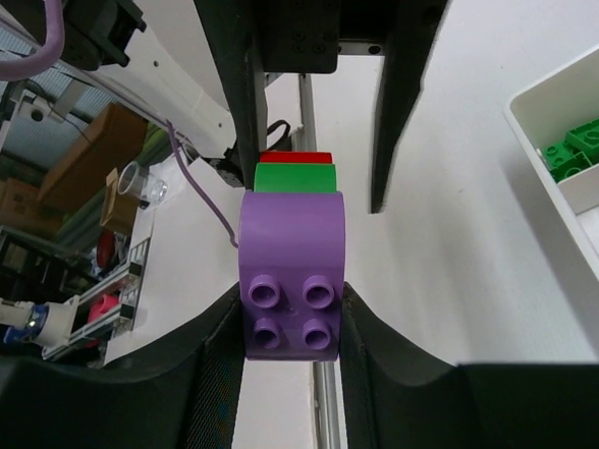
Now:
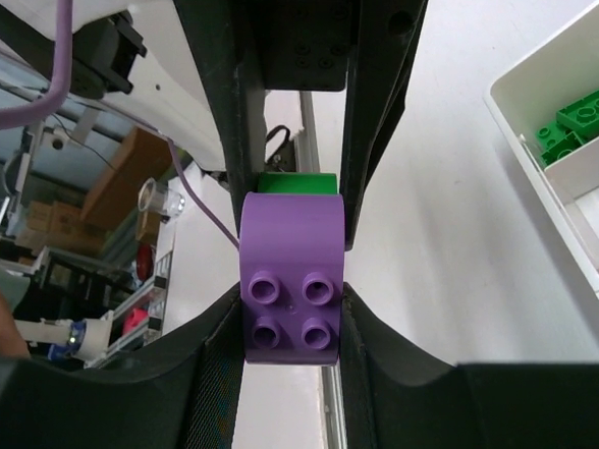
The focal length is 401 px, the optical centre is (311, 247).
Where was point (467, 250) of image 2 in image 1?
[468, 256]
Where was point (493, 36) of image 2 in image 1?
[501, 56]
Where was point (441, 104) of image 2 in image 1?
[447, 115]
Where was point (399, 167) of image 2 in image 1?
[402, 172]
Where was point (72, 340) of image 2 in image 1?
[32, 324]
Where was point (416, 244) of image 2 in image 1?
[416, 247]
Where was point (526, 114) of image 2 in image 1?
[538, 131]
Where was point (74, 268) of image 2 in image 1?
[32, 249]
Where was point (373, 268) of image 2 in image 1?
[371, 267]
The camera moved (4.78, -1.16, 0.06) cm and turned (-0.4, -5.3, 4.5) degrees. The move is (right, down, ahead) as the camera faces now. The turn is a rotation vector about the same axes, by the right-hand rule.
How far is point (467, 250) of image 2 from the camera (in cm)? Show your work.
In image 1: (468, 256)
Lens distortion: small
Without the rotation = (468, 256) rotated by (0.4, 5.3, -4.5) degrees = (513, 239)
Shift in x = 513 - 467 = 46 px
Pixels from centre = 513 - 311 = 202 px
Depth = (focal length * move right - pixels from centre * move ahead) / shift = (401 * 4.78 - 202 * 0.06) / 46 = (1916.78 - 12.12) / 46 = 1904.66 / 46 = 41.4 cm
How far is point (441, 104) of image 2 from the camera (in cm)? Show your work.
In image 1: (447, 115)
Lens distortion: small
Without the rotation = (447, 115) rotated by (0.4, 5.3, -4.5) degrees = (479, 95)
Shift in x = 479 - 441 = 38 px
Pixels from centre = 479 - 311 = 168 px
Depth = (focal length * move right - pixels from centre * move ahead) / shift = (401 * 4.78 - 168 * 0.06) / 38 = (1916.78 - 10.08) / 38 = 1906.7 / 38 = 50.2 cm
